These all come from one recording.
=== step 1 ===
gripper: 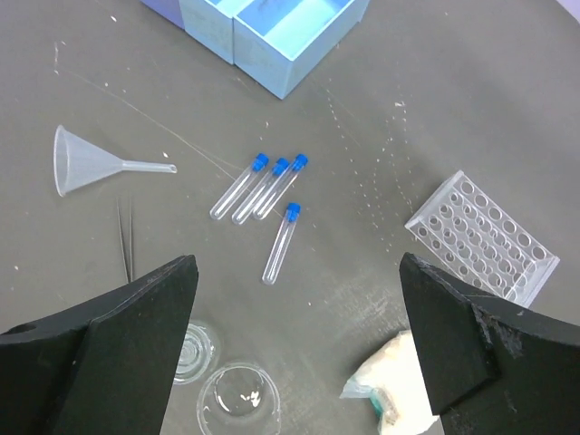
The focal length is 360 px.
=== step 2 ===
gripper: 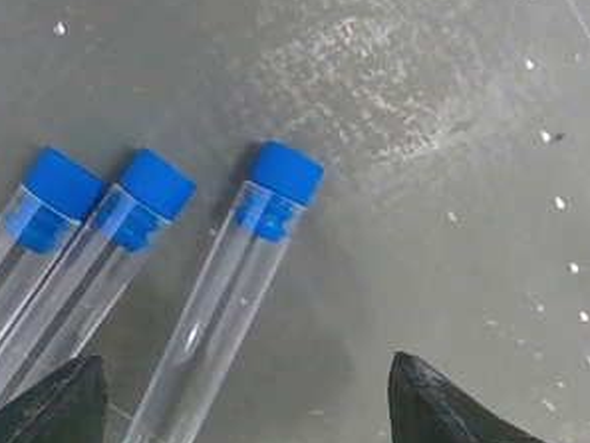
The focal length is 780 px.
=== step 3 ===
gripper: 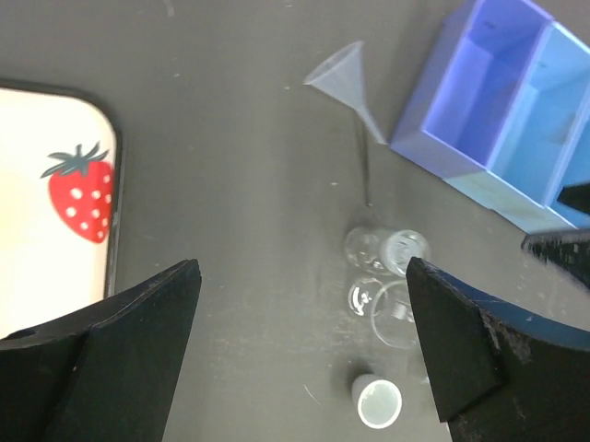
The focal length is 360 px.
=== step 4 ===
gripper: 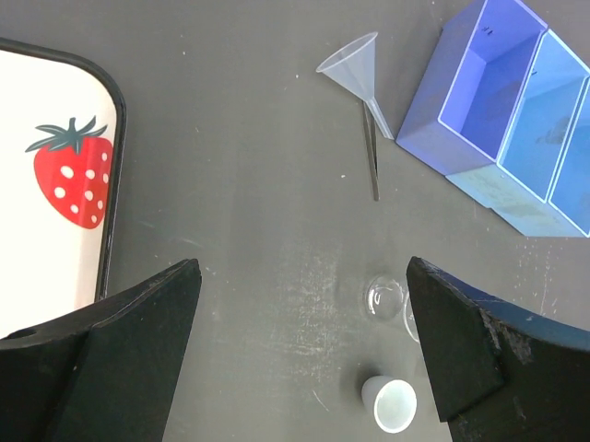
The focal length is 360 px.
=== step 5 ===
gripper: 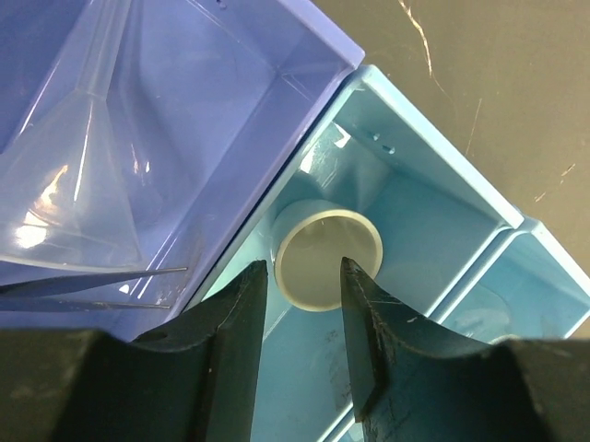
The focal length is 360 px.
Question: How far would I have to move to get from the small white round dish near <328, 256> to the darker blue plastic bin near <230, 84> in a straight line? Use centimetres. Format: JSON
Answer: {"estimate_cm": 8.2}

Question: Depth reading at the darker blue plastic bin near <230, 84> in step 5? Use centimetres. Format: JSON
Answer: {"estimate_cm": 14.4}

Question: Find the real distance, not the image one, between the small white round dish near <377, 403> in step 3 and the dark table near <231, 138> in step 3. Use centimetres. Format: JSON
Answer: {"estimate_cm": 29.2}

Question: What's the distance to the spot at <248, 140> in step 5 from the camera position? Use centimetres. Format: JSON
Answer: {"estimate_cm": 13.5}

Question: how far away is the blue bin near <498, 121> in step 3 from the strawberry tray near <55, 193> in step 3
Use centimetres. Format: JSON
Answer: {"estimate_cm": 41.0}

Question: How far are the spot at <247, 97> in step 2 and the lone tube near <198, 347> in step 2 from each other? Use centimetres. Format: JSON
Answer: {"estimate_cm": 5.1}

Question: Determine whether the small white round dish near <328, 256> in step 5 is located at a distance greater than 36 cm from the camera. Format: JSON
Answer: {"estimate": false}

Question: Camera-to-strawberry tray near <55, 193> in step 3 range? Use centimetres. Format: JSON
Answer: {"estimate_cm": 30.7}

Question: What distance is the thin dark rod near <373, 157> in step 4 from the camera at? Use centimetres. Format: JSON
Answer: {"estimate_cm": 37.2}

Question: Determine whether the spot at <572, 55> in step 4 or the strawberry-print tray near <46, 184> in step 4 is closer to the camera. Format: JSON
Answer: {"estimate": "strawberry-print tray near <46, 184> in step 4"}

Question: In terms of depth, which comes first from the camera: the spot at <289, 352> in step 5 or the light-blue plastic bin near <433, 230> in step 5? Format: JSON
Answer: {"estimate": "light-blue plastic bin near <433, 230> in step 5"}

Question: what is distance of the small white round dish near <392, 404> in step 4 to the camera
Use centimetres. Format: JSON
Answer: {"estimate_cm": 32.6}

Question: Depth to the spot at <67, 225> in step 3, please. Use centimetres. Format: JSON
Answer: {"estimate_cm": 30.9}

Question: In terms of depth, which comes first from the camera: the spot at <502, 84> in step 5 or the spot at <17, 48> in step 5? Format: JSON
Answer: {"estimate": "spot at <17, 48> in step 5"}

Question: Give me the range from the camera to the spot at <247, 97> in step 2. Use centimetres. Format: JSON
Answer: {"estimate_cm": 15.3}

